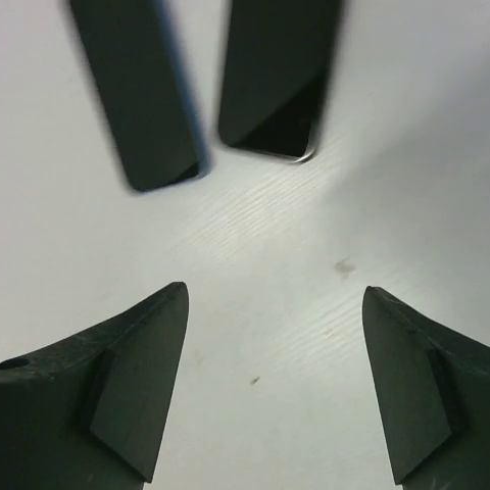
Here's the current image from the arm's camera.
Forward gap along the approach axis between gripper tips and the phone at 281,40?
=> 0.164 m more.
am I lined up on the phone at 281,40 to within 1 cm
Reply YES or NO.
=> NO.
